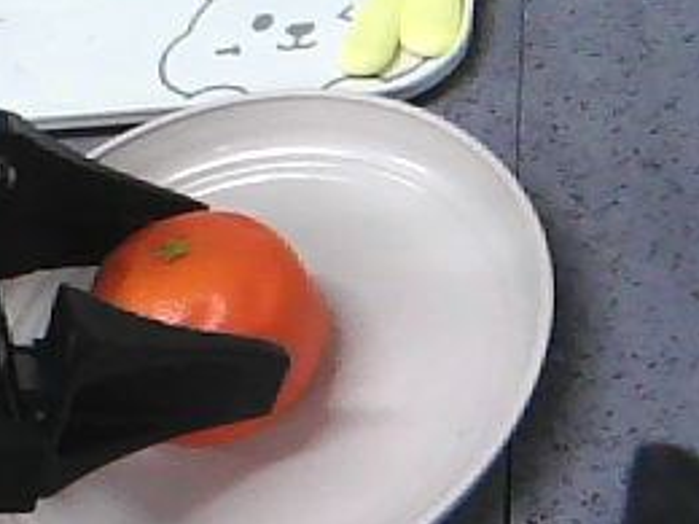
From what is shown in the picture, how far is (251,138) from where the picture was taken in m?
0.46

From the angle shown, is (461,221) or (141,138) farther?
(141,138)

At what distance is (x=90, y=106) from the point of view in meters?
0.50

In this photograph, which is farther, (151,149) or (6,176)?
(151,149)

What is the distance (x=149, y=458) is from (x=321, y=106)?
13.4cm

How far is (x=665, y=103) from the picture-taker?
45.2 cm

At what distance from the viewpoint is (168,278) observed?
14.40 inches

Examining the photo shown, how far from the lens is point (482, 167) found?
413mm

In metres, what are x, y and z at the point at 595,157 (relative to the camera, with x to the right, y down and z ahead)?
(0.080, -0.035, 0.443)

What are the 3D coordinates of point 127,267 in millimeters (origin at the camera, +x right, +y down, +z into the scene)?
(-63, 2, 376)

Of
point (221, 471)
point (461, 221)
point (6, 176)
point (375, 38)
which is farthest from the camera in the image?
point (375, 38)

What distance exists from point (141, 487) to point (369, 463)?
0.07 m

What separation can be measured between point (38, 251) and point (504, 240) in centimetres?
14.0

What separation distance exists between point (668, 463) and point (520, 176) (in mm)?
336

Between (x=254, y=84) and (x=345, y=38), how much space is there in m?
0.04

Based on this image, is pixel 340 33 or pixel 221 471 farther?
pixel 340 33

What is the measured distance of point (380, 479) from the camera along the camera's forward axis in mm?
374

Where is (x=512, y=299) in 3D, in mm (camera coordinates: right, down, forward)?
(47, 11, 391)

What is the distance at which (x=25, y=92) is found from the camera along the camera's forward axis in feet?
1.75

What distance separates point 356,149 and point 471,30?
8.1cm

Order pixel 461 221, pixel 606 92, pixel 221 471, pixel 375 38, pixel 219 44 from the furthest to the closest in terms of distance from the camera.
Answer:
pixel 219 44 → pixel 375 38 → pixel 606 92 → pixel 461 221 → pixel 221 471

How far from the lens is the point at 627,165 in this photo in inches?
17.22

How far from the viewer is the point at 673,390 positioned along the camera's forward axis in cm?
37.8
